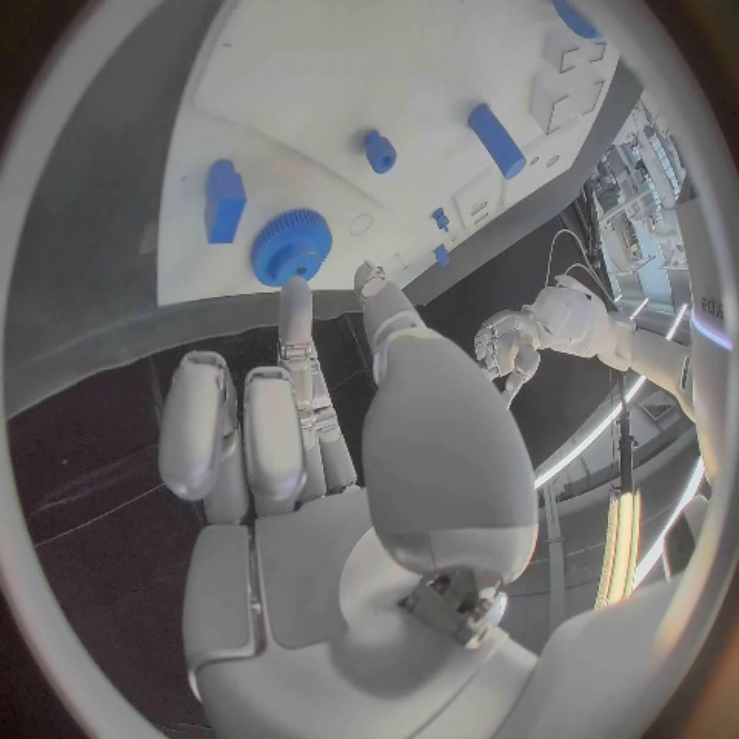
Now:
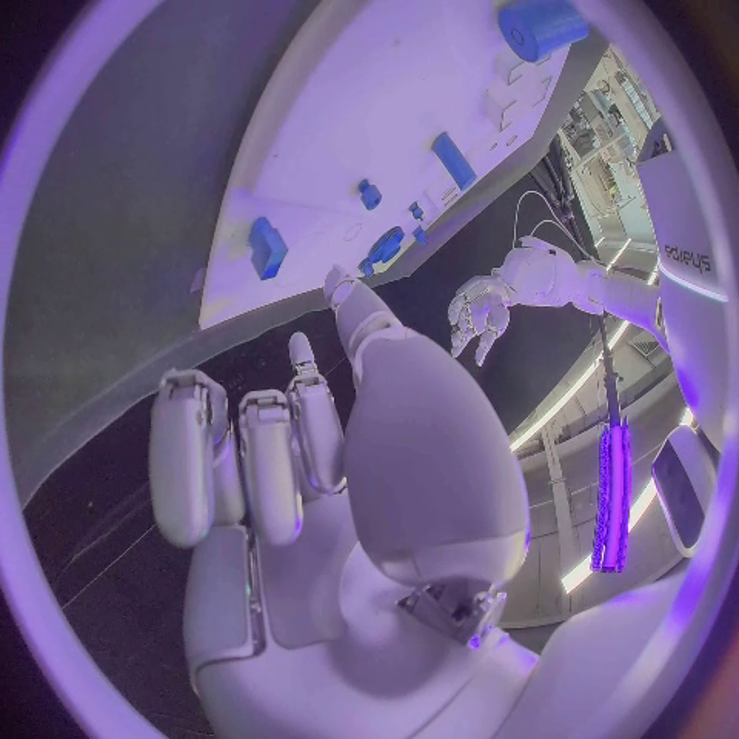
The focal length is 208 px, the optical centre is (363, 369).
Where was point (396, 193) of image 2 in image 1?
[418, 181]
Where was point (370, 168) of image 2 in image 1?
[382, 118]
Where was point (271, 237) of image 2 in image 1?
[228, 182]
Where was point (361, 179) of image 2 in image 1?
[368, 128]
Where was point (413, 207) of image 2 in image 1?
[438, 213]
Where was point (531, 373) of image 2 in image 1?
[542, 426]
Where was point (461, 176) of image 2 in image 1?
[506, 154]
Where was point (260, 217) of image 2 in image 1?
[223, 160]
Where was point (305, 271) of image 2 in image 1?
hidden
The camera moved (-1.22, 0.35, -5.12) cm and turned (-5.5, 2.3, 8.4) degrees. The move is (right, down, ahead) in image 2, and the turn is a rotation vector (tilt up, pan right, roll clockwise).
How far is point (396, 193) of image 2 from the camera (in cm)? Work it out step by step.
In image 1: (418, 181)
Lens distortion: too large to triangulate
Depth ≈ 15.7 cm
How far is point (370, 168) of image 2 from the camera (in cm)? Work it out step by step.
In image 1: (382, 118)
Lens distortion: too large to triangulate
Depth ≈ 10.8 cm
